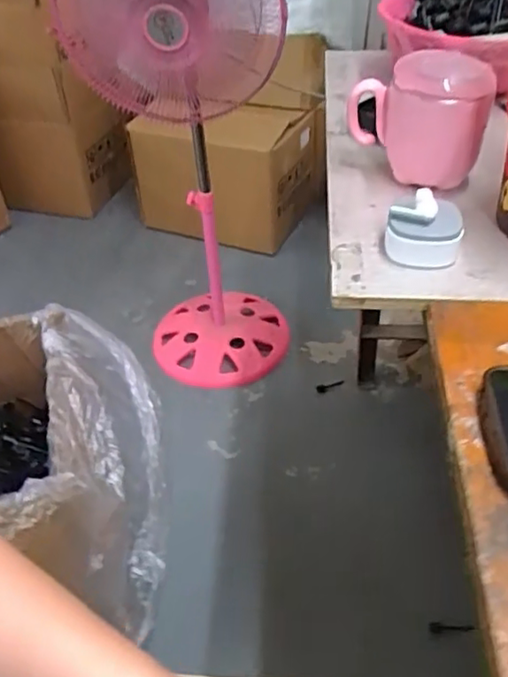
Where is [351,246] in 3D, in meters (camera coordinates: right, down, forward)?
(0.073, -0.069, 0.460)

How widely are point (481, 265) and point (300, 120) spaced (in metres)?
1.251

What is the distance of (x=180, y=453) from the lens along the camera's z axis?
3.941 feet

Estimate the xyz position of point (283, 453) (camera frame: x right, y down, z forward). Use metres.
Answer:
(0.057, 0.218, 1.194)

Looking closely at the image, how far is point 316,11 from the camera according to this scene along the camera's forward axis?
141.7 centimetres

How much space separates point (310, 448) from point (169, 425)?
0.283 metres

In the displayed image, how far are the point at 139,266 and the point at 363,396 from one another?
2.442 feet

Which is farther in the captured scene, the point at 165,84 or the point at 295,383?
the point at 295,383

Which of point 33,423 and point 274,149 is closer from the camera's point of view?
point 33,423

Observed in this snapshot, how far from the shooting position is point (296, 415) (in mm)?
1254

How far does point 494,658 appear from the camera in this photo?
25.5 centimetres

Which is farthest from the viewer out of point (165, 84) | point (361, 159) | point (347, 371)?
point (347, 371)

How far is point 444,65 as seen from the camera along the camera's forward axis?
1.548 ft

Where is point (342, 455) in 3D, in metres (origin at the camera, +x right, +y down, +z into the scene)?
(0.164, 0.215, 1.157)

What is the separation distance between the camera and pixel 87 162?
1.751 metres

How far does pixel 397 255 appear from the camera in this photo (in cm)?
44.5

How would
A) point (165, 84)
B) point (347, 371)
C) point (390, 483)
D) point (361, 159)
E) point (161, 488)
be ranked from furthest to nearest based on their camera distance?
point (347, 371)
point (390, 483)
point (165, 84)
point (161, 488)
point (361, 159)

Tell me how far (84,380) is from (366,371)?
0.756 m

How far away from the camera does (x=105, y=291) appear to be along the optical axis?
1.618 meters

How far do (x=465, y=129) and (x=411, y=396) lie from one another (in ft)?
2.621

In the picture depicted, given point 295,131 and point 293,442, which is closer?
point 293,442

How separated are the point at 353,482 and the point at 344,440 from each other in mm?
90

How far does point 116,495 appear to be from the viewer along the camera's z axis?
71.0 cm
